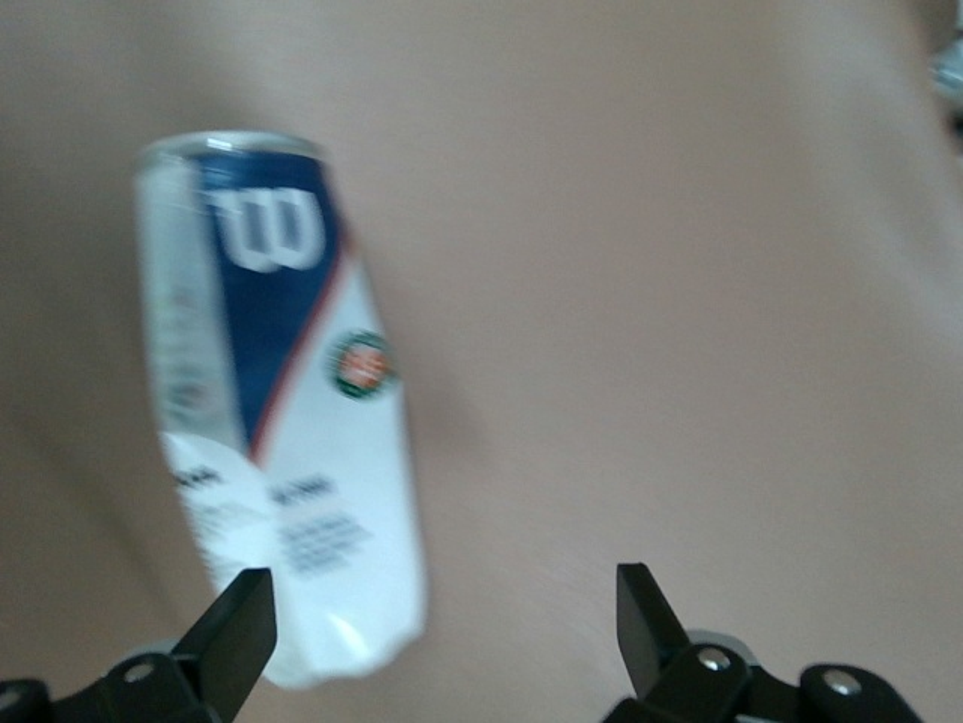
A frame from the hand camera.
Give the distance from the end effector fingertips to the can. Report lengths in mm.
90 millimeters
